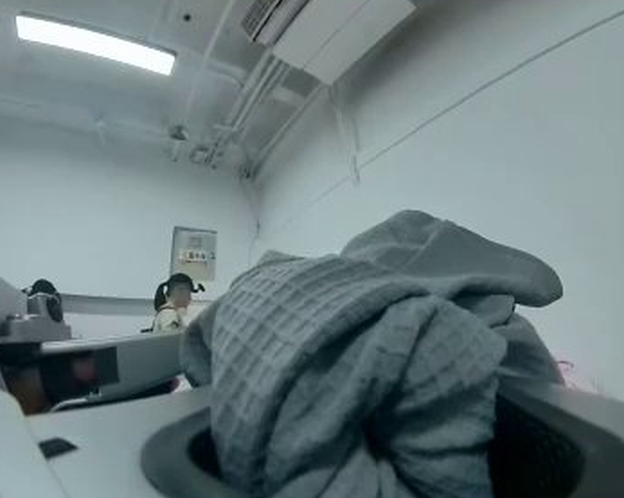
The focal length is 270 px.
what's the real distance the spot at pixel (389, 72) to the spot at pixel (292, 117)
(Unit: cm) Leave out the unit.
108.7
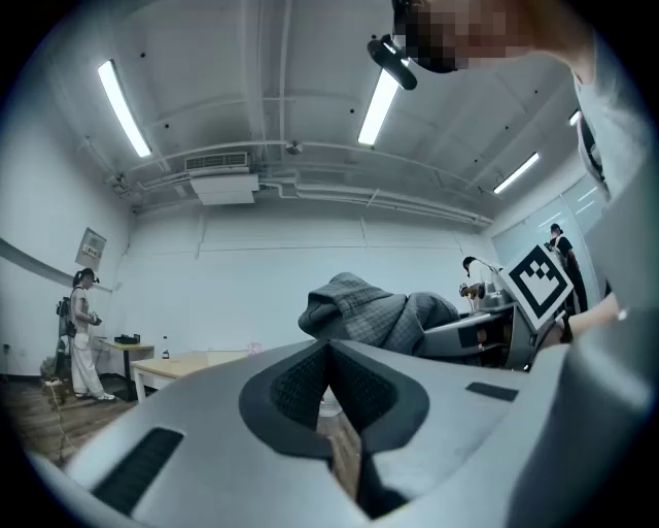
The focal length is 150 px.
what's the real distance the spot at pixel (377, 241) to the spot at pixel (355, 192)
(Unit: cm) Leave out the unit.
92.7
